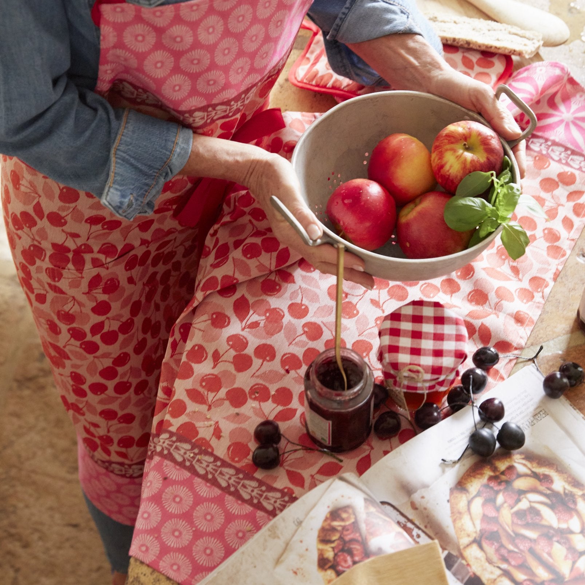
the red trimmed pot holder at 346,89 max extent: 0.287 m.
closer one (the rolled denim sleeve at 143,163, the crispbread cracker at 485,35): The rolled denim sleeve.
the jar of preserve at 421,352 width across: 0.084 m.
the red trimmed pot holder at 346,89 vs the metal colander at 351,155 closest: The metal colander.
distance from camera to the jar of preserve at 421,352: 0.865 m.
